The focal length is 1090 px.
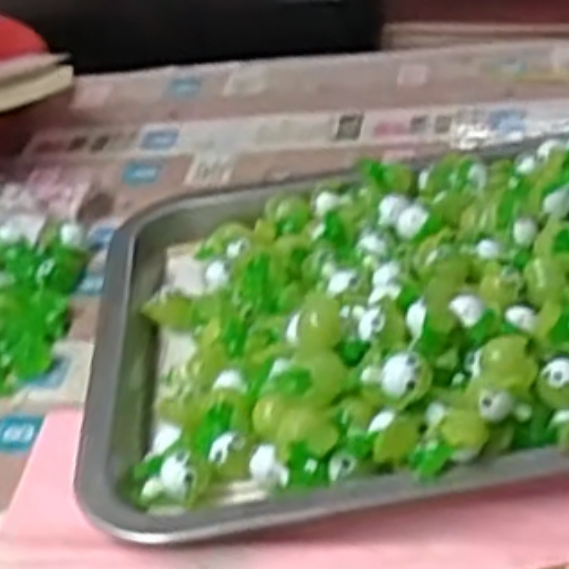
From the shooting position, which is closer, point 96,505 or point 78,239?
point 96,505

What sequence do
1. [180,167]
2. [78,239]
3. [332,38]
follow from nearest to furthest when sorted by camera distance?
[78,239]
[180,167]
[332,38]

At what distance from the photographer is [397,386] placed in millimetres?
364

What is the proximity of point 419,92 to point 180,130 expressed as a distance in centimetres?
13.3

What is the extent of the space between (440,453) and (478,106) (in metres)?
0.274

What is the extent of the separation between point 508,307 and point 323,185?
13.8 centimetres

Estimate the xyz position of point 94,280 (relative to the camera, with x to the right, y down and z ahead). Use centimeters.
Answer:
(-8.6, -0.1, 50.8)

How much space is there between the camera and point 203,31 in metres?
1.195

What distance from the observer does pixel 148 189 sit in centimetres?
56.4

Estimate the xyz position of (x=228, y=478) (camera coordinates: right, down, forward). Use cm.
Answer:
(-2.0, 6.9, 38.7)

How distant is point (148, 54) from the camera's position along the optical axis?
123.1 centimetres

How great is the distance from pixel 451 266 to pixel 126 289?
136mm

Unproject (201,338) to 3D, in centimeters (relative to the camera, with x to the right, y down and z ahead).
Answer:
(-3.3, 2.2, 44.8)

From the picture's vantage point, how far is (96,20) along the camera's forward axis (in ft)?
4.012

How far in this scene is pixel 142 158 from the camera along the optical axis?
0.590 meters

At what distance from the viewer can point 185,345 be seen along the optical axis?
46.3cm

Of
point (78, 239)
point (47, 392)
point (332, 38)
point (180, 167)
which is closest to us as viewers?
point (47, 392)

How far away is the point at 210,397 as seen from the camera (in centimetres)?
40.2

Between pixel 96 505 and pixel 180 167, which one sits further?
pixel 180 167

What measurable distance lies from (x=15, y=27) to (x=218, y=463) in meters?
0.400

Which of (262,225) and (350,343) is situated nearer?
(350,343)

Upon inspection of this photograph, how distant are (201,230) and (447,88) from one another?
17.8 cm

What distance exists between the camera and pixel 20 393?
0.453 metres
